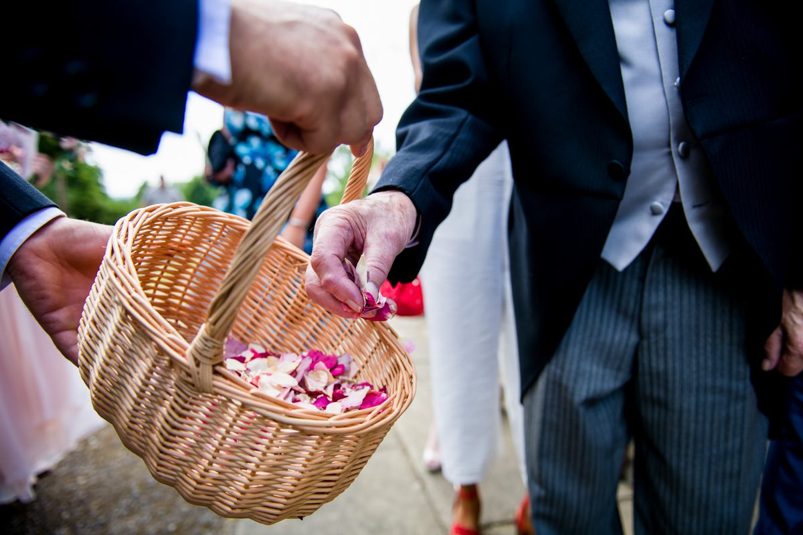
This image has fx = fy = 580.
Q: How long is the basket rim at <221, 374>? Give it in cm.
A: 32.0 cm
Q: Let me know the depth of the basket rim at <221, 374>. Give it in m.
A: 0.547 m
